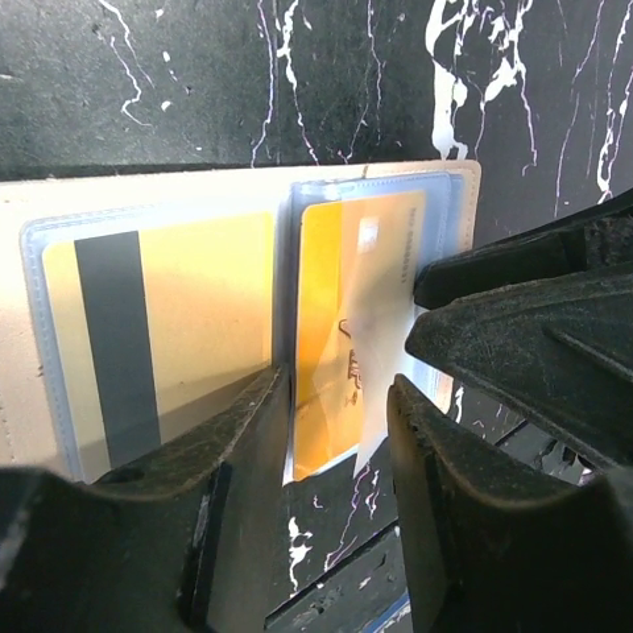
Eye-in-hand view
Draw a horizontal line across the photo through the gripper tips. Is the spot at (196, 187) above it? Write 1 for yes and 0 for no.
1
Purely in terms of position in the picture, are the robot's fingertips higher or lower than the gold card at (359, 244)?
lower
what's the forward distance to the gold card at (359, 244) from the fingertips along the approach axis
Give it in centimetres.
3.3 centimetres
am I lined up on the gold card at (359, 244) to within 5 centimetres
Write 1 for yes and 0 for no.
1
